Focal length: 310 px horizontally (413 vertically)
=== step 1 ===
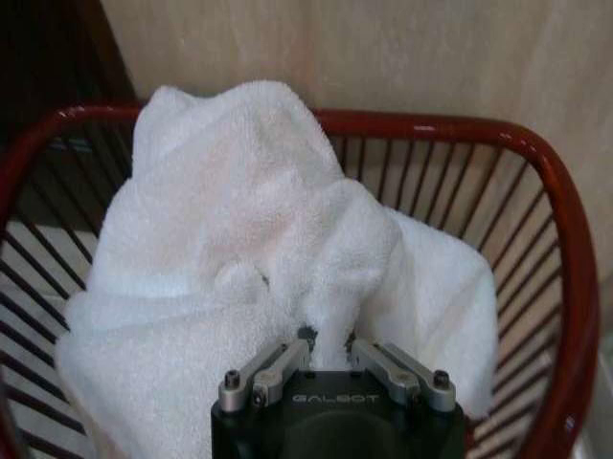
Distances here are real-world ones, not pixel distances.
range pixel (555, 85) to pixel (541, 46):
2.9 cm
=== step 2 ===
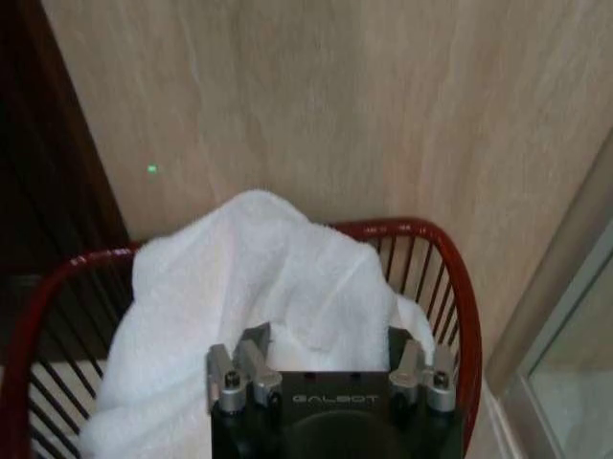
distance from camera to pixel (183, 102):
25.2 cm
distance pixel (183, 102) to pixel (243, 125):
4.9 cm
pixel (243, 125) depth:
26.4 cm
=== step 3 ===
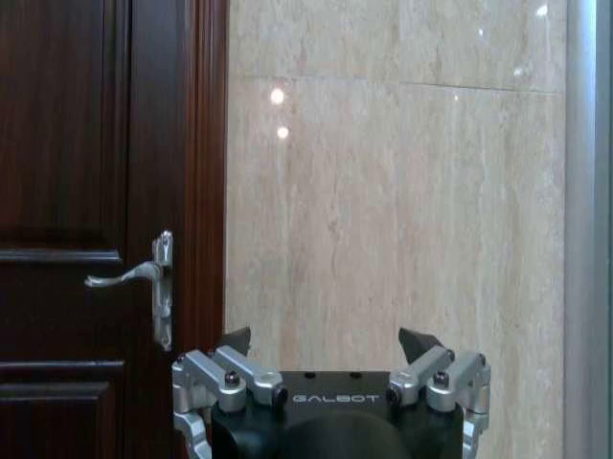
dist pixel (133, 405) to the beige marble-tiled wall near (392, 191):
50.8 cm
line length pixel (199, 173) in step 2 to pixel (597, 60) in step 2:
34.1 cm
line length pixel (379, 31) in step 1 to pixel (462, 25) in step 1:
5.6 cm
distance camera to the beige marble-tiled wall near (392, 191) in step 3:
46.5 cm
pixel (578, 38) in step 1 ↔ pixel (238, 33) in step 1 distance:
23.9 cm
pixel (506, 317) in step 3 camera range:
47.6 cm
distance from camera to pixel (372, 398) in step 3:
13.7 cm
